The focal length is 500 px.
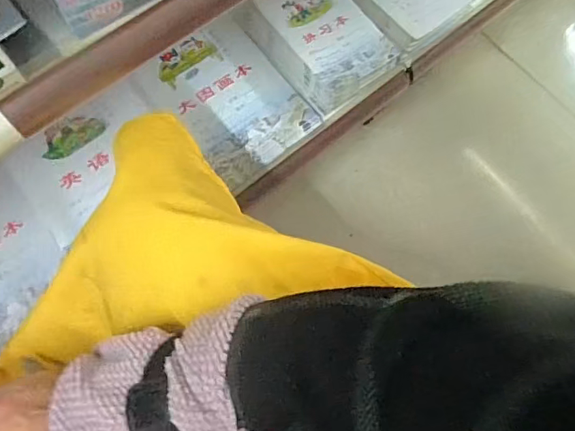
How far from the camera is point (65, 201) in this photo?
62.0 cm

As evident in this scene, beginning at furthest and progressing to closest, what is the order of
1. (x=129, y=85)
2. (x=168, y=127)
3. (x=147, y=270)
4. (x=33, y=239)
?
(x=129, y=85)
(x=33, y=239)
(x=168, y=127)
(x=147, y=270)

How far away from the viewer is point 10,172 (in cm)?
63.6

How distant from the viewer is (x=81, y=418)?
1.098 ft

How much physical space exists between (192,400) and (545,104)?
3.106ft

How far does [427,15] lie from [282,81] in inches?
9.45

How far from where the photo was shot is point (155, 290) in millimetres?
397

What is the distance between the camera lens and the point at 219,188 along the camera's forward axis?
19.00 inches

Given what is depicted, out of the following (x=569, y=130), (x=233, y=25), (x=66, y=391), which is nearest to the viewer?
(x=66, y=391)

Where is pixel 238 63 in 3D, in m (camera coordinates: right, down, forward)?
(-0.073, -0.226, 0.736)

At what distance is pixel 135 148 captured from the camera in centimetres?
45.8

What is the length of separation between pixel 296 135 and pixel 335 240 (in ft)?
0.768

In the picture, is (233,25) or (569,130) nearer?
(233,25)

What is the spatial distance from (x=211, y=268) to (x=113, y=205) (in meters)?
0.103

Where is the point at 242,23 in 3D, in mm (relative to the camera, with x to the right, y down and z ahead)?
(-69, -296, 761)

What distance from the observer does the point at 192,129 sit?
0.694m

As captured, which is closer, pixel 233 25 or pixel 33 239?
pixel 33 239

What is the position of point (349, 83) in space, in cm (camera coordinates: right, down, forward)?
(8.7, -18.5, 69.7)

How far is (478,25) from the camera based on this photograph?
2.901ft

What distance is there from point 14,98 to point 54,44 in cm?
5.4

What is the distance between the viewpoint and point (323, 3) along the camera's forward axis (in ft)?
2.420

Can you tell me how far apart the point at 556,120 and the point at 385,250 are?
45.3 cm

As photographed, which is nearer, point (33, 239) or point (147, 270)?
point (147, 270)
